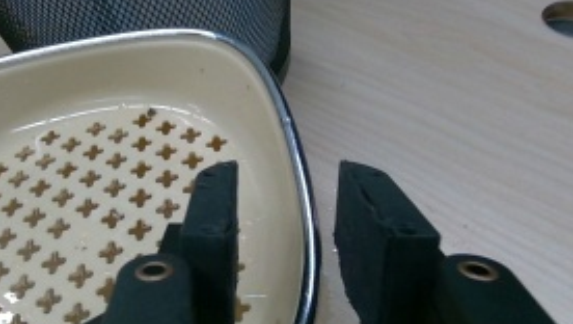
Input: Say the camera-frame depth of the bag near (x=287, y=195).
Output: I'd need a view that shows the bag, and this one doesn't.
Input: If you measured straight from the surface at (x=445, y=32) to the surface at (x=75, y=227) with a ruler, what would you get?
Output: 31.9cm
